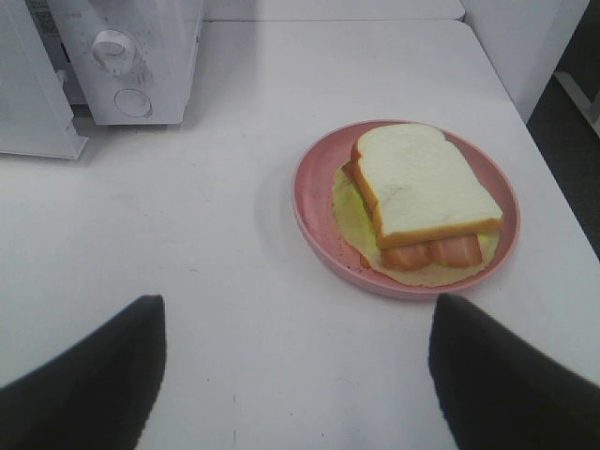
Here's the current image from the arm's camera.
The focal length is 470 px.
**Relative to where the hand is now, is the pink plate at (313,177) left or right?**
right

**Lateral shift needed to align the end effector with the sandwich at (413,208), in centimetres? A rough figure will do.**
right: 10 cm

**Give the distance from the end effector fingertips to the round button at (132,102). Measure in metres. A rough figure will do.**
0.42 m

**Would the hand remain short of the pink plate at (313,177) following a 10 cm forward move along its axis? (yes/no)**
yes

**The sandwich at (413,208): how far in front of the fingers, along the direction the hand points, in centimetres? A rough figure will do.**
27 cm

